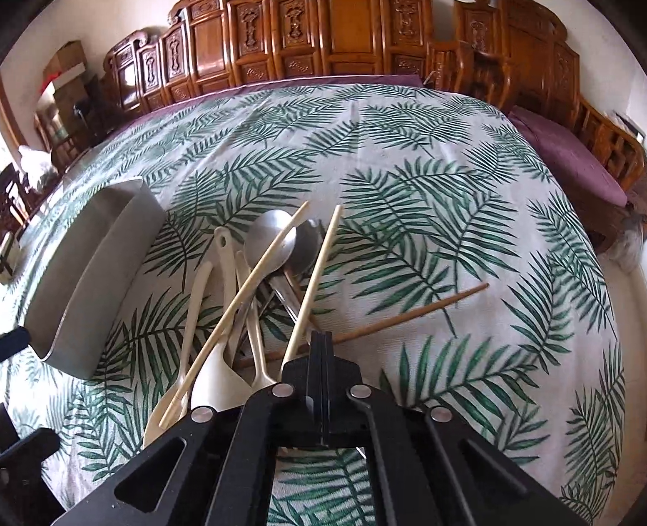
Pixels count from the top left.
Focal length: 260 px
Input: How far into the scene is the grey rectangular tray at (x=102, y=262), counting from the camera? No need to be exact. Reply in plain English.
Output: The camera sees the grey rectangular tray at (x=102, y=262) at a depth of 0.16 m.
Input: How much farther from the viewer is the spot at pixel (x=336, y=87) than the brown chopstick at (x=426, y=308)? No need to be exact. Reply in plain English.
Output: Along the optical axis, the spot at pixel (x=336, y=87) is offset behind the brown chopstick at (x=426, y=308) by 0.28 m.
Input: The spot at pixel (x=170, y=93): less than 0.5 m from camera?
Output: no
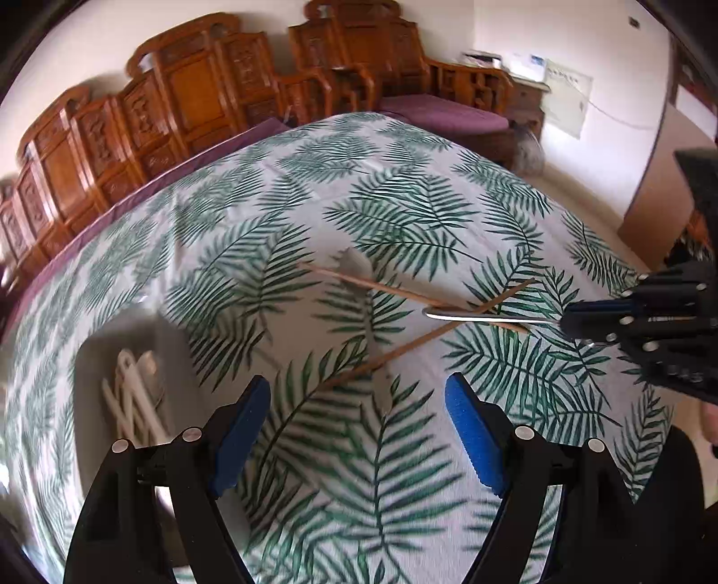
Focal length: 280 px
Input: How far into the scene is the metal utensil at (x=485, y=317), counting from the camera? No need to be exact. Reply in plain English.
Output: The camera sees the metal utensil at (x=485, y=317) at a depth of 0.21 m.
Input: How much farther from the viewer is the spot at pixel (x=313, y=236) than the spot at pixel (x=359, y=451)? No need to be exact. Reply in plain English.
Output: Along the optical axis, the spot at pixel (x=313, y=236) is offset behind the spot at pixel (x=359, y=451) by 0.13 m.
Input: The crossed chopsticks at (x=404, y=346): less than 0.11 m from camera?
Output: no
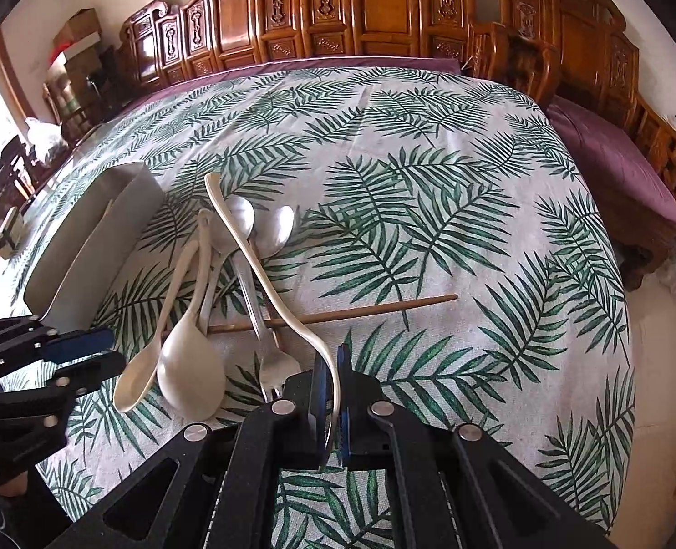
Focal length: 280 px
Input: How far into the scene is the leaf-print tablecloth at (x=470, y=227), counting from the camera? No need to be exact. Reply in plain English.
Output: The camera sees the leaf-print tablecloth at (x=470, y=227) at a depth of 0.21 m.
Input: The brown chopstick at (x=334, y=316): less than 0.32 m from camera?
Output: yes
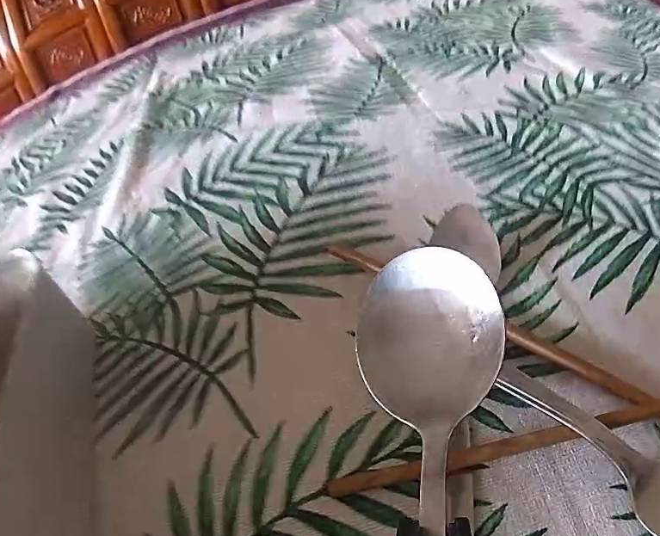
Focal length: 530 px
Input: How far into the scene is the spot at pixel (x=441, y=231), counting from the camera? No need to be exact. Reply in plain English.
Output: The camera sees the spot at pixel (x=441, y=231) at a depth of 0.21 m.
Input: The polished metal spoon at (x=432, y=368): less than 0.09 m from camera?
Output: no
